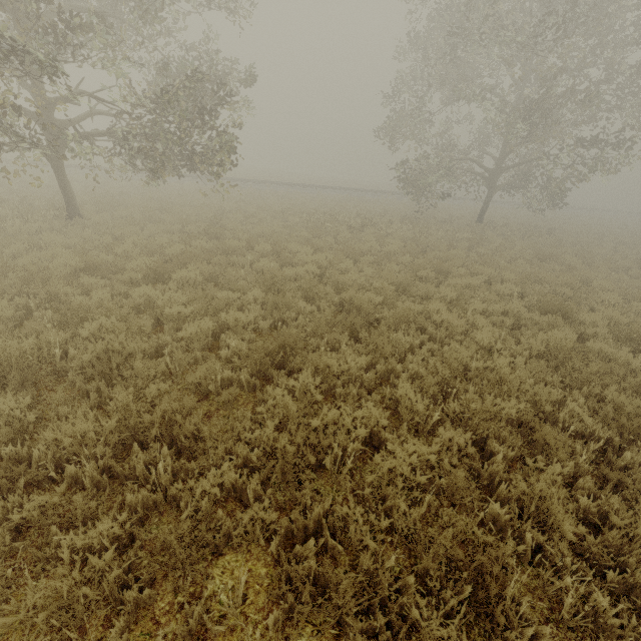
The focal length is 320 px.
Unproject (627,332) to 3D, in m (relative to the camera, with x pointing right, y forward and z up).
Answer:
(7.17, 7.49, -0.27)

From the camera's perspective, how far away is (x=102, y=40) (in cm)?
825

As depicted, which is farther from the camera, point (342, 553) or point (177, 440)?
point (177, 440)

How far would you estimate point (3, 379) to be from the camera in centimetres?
434

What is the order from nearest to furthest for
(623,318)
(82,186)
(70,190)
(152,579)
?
(152,579)
(623,318)
(70,190)
(82,186)

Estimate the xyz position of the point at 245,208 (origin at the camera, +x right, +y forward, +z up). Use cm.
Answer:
(-438, 1881, 655)

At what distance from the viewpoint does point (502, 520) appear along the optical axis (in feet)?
11.1

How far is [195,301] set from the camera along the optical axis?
684 cm

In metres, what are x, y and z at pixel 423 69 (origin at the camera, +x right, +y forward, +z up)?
(6.15, 19.20, 15.03)

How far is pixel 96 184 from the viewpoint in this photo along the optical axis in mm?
20422

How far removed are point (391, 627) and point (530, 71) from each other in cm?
2417

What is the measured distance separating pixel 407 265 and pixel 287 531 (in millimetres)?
9718

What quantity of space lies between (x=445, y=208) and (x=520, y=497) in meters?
28.8

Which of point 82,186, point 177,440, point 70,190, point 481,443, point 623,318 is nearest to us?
point 177,440

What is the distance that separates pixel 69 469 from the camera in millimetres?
3342

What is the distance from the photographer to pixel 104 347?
4.75m

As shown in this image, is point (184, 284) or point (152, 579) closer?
point (152, 579)

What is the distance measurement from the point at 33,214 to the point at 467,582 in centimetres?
1515

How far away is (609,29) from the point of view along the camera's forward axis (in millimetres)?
14805

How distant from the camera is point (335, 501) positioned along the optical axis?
358cm

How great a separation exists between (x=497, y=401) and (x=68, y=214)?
1558 cm

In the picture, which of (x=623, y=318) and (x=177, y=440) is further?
(x=623, y=318)
